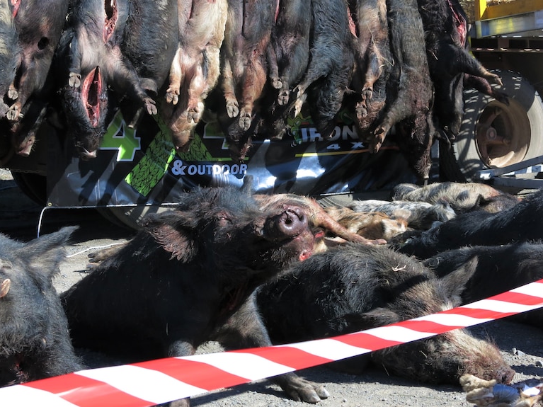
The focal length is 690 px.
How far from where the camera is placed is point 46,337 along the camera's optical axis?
340cm

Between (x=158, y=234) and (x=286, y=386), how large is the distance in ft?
3.76

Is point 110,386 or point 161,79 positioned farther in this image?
point 161,79

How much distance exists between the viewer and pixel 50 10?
6.34 metres

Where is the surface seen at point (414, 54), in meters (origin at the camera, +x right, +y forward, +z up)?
(1.81, 8.72, 1.89)

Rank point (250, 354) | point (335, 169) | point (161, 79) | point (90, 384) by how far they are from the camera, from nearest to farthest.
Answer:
point (90, 384), point (250, 354), point (161, 79), point (335, 169)

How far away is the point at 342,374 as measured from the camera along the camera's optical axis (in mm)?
4378

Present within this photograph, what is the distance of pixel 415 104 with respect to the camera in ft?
29.0

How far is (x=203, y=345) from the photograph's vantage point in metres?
4.83

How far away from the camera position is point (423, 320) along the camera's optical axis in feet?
11.6

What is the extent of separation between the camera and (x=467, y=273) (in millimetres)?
4907

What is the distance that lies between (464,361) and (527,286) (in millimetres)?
558

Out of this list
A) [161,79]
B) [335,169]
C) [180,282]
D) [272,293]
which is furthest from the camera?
[335,169]

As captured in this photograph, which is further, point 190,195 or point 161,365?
point 190,195

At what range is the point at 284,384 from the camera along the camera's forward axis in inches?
156

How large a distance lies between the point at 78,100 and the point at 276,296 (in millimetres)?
2876

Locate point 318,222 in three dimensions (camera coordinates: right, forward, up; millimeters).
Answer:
(482, 7026, -194)

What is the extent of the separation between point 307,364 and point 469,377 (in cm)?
88

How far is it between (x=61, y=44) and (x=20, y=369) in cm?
404

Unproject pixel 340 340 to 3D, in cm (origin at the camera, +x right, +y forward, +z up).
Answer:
(33, 325, -64)

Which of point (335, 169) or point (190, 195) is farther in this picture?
point (335, 169)

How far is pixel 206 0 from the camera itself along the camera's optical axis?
7297 millimetres

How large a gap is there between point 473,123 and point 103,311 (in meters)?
6.96
